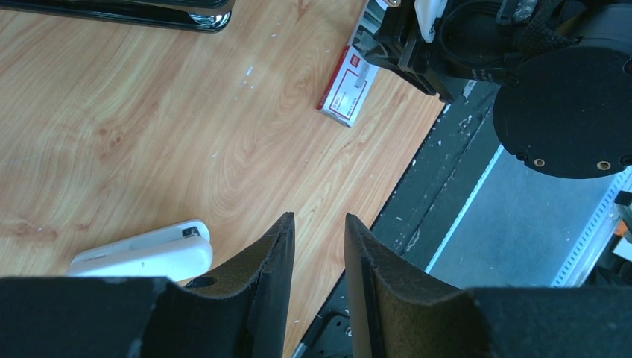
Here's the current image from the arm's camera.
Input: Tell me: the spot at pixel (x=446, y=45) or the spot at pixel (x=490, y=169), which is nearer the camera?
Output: the spot at pixel (x=446, y=45)
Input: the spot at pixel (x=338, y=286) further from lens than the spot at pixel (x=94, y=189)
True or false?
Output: true
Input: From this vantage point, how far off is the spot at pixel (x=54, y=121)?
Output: 23.0 centimeters
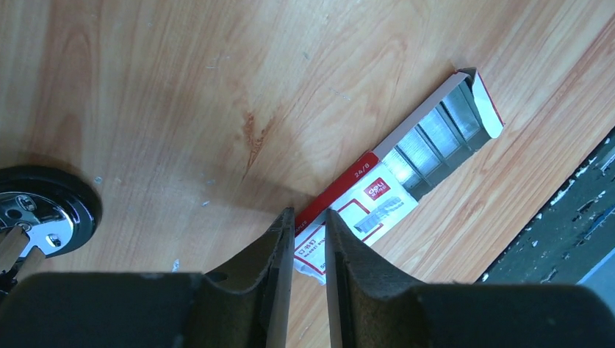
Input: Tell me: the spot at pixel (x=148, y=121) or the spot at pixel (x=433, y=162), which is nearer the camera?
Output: the spot at pixel (x=148, y=121)
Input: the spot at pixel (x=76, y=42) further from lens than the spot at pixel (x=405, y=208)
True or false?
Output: false
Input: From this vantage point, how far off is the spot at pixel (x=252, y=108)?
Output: 12.2 centimeters
